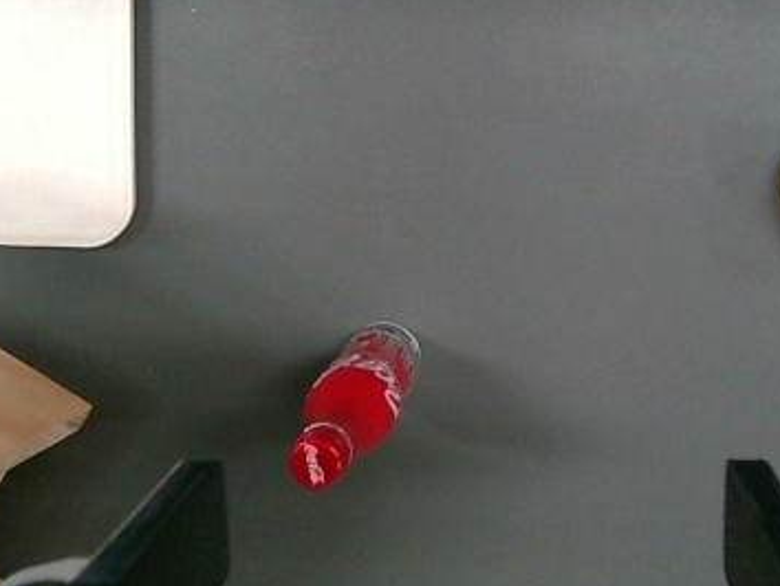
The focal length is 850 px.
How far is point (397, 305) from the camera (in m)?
0.606
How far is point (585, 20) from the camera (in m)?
0.587
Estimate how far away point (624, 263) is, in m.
0.600
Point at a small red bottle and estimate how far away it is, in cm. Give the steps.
Location: (355, 399)
Edges: (312, 386), (393, 427)
Span in pixels = √((393 − 312)² + (427 − 386)²) = 91 px
Actual span ≈ 5.2 cm
Distance = focal length × actual span / span in pixels = 850 × 5.2 / 91 = 48.6 cm
